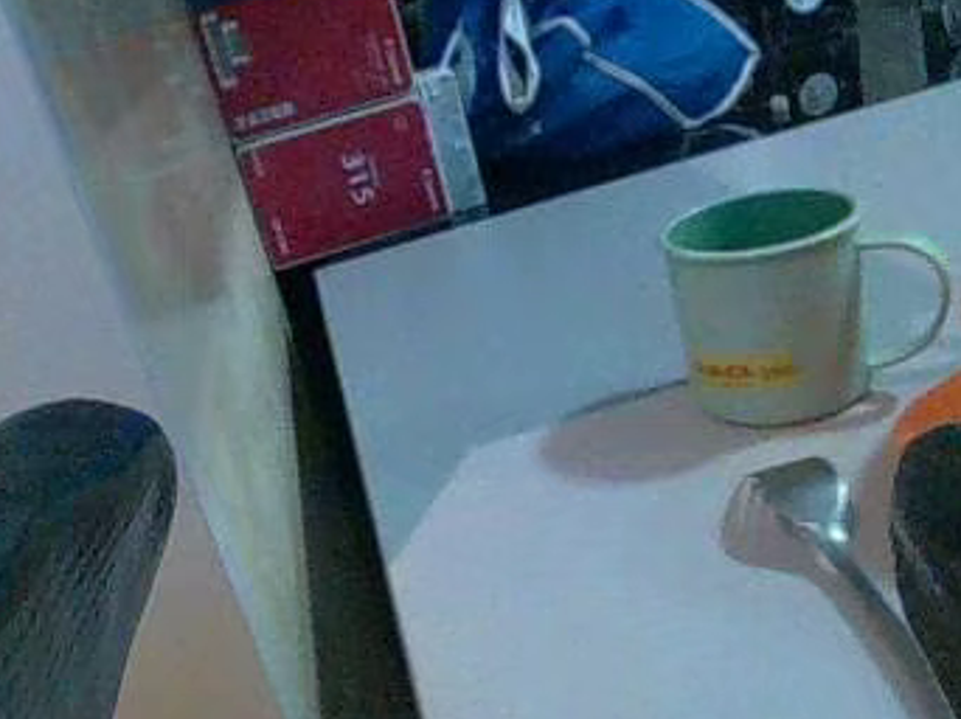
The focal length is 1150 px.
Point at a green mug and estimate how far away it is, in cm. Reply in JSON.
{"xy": [771, 301], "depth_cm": 45.5}
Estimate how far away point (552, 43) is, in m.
0.964
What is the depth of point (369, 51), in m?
0.885
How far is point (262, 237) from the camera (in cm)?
91.2
